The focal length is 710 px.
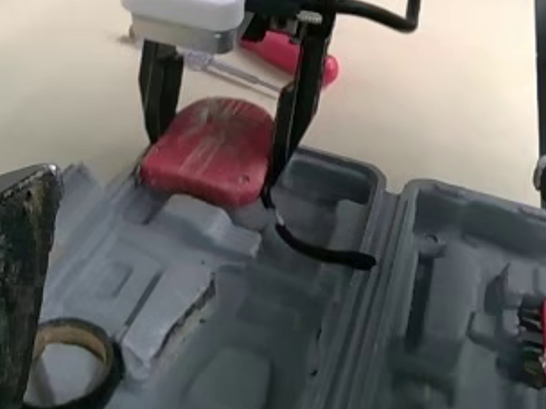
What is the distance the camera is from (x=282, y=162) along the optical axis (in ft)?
1.098

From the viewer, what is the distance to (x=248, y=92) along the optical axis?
0.437m

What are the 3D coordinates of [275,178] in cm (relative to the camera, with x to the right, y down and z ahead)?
(0.2, -1.3, 33.9)

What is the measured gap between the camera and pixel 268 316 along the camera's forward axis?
28.0 centimetres

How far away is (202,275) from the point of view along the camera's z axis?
290 mm

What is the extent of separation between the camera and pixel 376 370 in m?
0.261

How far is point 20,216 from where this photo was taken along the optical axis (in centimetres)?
8.6

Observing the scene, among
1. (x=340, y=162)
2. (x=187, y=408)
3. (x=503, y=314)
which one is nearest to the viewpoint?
(x=187, y=408)

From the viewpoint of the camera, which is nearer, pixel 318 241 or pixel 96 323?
pixel 96 323

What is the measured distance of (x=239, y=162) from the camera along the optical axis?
0.338m

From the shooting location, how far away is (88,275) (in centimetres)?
27.9

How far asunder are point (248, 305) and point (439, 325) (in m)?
0.075

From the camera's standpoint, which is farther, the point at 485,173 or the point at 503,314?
the point at 485,173

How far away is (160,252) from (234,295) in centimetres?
3.6

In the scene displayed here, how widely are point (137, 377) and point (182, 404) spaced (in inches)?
0.72

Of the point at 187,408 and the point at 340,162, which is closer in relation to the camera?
the point at 187,408

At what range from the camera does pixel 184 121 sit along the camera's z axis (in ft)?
1.177

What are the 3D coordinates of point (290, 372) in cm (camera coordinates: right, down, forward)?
(0.6, 5.8, 25.9)

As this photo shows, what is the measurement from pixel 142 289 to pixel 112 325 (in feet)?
0.068

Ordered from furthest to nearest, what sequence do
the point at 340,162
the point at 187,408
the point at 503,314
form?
1. the point at 340,162
2. the point at 503,314
3. the point at 187,408

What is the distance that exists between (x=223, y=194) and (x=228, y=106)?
0.228 ft

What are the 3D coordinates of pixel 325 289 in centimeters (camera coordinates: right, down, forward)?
(2.2, 3.4, 29.3)

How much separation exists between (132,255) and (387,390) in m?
0.111
